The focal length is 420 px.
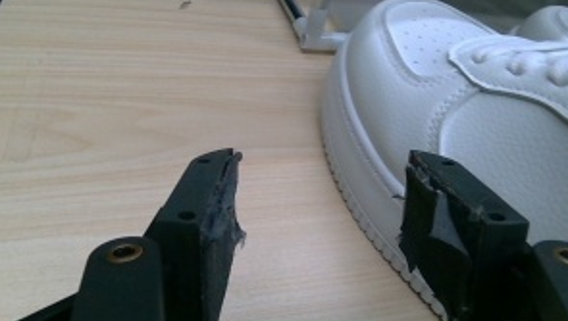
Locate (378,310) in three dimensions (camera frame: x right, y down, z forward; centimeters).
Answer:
(3.3, 5.3, 14.7)

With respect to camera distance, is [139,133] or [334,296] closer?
[334,296]

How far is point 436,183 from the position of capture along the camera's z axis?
88 millimetres

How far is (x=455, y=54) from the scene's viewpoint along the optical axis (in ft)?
0.526

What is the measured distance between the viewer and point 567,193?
111 mm

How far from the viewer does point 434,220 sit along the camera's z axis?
8.4cm

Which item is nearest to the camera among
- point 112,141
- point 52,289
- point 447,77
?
point 52,289

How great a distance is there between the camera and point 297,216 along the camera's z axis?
0.173 m

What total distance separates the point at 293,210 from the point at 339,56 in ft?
0.282

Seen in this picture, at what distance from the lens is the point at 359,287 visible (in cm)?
15.3

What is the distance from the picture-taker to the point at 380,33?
191 millimetres

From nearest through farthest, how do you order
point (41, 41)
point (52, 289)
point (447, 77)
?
1. point (52, 289)
2. point (447, 77)
3. point (41, 41)

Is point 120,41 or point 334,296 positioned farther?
point 120,41

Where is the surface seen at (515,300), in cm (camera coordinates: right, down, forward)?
(3.9, 2.4, 7.0)

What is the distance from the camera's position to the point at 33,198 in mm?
157

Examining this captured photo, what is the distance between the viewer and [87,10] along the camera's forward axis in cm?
26.9

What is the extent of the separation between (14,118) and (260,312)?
14.1 centimetres

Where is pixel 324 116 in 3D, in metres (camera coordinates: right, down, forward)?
(0.020, -0.022, 0.211)

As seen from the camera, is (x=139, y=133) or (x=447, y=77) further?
(x=139, y=133)

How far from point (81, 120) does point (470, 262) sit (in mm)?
178

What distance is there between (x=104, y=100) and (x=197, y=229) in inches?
6.20

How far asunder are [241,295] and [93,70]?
151mm
